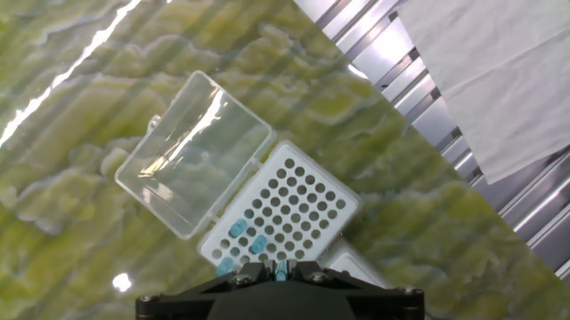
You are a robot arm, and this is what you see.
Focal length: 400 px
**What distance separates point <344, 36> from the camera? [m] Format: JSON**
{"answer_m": 0.370}

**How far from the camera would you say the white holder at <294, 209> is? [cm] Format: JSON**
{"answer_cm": 32.2}

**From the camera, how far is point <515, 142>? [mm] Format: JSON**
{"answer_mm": 368}

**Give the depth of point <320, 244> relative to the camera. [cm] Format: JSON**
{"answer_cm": 32.2}

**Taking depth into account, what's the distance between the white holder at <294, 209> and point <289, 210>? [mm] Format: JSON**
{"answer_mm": 4}

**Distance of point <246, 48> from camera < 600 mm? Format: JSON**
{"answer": true}

